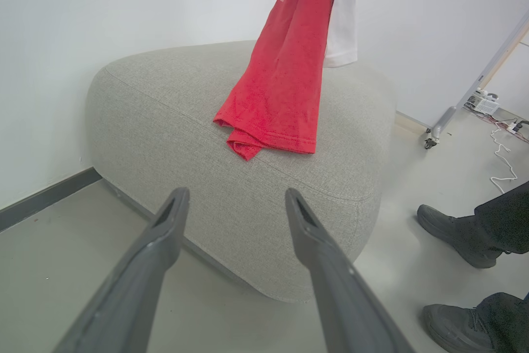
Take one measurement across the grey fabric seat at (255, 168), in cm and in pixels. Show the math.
True size ≈ 52.4 cm
Opposite edges: (87, 134), (379, 194)
Size in the image = √((379 − 87)² + (194 − 134)²) = 298 px
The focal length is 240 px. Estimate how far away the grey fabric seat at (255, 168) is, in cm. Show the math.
Distance from the camera = focal length × true size / size in the image = 240 × 52.4 / 298 = 42.2 cm
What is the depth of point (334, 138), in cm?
37.4
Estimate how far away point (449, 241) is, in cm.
77.7
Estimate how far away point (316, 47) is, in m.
0.315
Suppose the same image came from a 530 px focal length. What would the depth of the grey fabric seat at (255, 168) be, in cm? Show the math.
Distance from the camera = focal length × true size / size in the image = 530 × 52.4 / 298 = 93.2 cm
